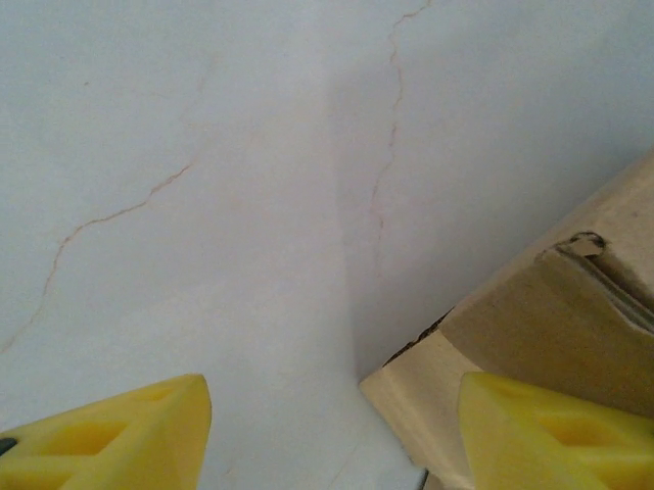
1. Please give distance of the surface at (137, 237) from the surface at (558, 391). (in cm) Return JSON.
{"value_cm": 18.2}
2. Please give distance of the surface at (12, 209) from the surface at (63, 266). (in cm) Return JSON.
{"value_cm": 3.7}
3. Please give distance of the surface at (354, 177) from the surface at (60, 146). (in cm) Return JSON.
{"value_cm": 15.3}
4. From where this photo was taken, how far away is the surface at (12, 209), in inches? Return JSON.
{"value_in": 7.3}
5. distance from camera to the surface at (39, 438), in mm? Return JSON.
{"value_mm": 64}
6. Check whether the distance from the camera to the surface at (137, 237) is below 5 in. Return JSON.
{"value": false}
